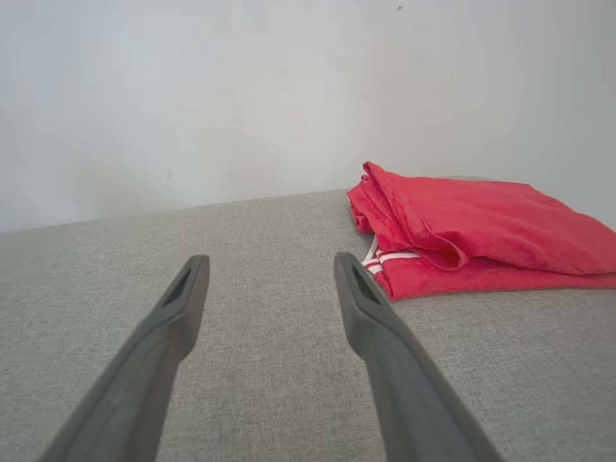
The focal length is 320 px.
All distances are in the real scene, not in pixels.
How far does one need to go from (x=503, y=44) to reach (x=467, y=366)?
537 mm

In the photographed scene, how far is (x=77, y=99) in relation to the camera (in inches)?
17.87

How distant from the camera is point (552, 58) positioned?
1.744 feet

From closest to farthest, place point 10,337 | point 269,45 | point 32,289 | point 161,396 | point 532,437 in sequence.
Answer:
1. point 161,396
2. point 532,437
3. point 10,337
4. point 32,289
5. point 269,45

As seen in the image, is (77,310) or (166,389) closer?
(166,389)

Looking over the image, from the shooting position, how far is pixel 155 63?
45.3 centimetres

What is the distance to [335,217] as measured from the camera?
338 millimetres

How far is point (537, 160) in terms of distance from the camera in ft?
2.005

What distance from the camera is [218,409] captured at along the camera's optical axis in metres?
0.156

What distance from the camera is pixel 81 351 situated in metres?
0.185

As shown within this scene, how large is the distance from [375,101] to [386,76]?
0.037m

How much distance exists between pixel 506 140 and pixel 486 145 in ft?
0.120

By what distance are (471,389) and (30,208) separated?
2.247 ft

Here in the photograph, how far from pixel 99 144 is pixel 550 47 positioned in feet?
2.402

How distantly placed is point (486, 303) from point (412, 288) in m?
0.052

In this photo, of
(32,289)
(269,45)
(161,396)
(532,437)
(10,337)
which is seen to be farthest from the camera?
(269,45)

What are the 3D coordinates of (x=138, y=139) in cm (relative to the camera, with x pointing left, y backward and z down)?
(27.2, -49.3, -14.8)

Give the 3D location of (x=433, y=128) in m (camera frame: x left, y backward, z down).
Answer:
(-0.211, -0.559, -0.173)

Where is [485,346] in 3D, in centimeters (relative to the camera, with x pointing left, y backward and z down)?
(-10.7, -19.1, 6.9)

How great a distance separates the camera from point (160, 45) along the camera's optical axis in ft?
1.457

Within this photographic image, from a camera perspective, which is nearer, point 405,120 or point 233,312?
point 233,312

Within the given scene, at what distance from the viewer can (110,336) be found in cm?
19.5

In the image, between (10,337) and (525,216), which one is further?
(525,216)
